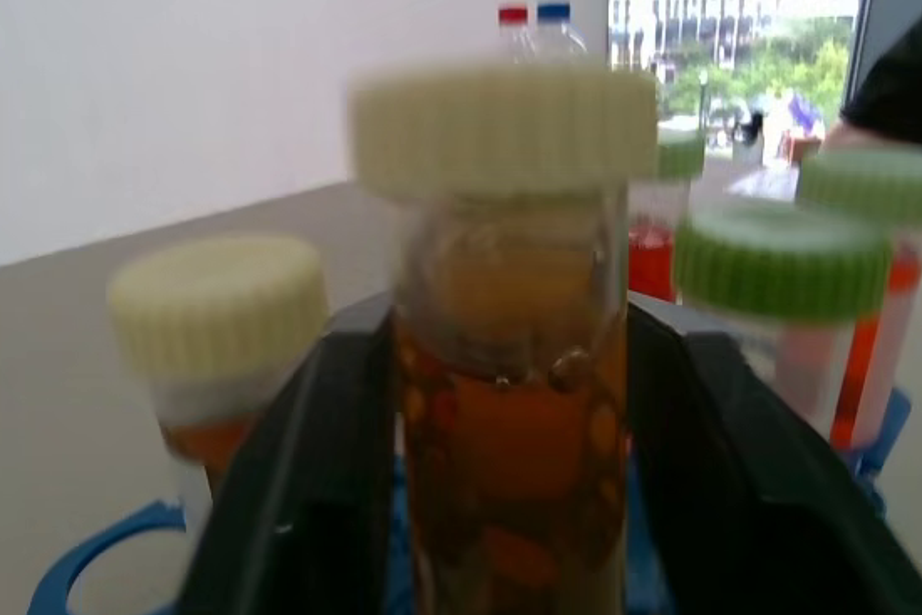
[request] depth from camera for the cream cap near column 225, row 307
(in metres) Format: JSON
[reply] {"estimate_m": 0.104}
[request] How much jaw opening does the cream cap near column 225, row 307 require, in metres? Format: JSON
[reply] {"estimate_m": 0.037}
